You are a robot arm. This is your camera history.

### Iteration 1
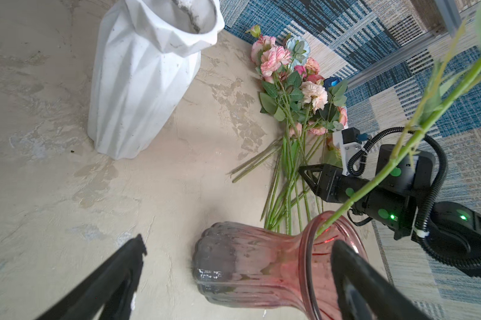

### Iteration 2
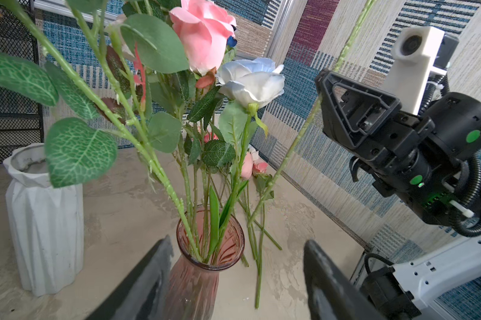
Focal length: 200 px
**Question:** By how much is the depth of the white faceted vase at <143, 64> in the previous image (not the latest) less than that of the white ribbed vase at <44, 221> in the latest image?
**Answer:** 5.1 in

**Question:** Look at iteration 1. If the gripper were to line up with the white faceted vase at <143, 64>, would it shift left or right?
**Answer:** left

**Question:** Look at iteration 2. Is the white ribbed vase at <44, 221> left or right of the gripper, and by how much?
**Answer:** left by 10.0 in

